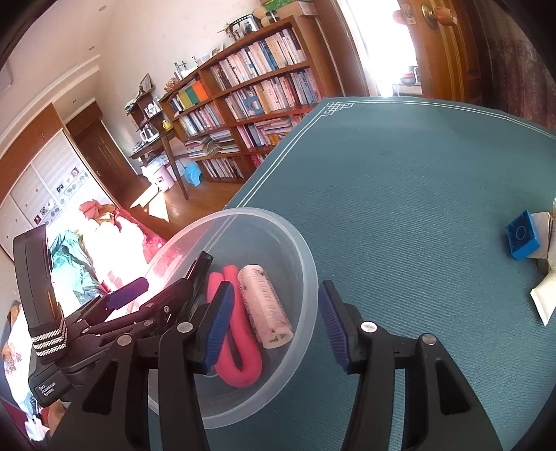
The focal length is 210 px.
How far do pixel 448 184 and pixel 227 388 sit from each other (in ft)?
0.986

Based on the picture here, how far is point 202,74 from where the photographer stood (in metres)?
1.123

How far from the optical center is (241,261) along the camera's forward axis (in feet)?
0.746

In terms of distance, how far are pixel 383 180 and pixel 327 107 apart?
32.0 cm

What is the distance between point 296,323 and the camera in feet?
0.449

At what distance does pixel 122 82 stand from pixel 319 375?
368.6 cm

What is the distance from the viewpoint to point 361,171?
0.247 m

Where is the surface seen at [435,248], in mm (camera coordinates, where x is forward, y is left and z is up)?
(145, -141, -15)

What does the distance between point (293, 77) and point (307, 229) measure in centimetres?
109.9

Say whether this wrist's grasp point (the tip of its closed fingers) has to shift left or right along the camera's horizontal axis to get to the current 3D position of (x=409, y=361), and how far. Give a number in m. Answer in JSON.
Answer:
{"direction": "right", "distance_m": 0.055}

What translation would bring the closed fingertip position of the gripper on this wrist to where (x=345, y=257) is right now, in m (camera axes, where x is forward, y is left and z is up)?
(0.053, -0.064, 0.013)

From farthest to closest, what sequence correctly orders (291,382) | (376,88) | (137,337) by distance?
(376,88), (291,382), (137,337)

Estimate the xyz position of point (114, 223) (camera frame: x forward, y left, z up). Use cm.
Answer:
(126.4, 117.0, 6.1)

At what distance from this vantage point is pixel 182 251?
0.260m

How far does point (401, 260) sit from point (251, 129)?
1.493m

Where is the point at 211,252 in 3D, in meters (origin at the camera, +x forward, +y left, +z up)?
(0.257, 0.076, -0.026)

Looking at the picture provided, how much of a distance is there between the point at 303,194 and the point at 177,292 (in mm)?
185

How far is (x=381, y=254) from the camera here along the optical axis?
168mm

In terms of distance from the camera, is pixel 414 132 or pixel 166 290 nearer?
pixel 166 290

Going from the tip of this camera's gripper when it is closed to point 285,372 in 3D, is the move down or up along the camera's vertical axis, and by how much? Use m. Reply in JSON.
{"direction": "down", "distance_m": 0.048}

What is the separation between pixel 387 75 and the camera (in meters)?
1.869

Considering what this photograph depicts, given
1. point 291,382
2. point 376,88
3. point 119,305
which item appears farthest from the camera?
point 376,88

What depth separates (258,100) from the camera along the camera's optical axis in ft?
3.850

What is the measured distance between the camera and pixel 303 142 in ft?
1.168

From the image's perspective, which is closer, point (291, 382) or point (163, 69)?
point (291, 382)

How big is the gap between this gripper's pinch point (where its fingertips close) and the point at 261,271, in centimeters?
5.0

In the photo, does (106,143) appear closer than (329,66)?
No
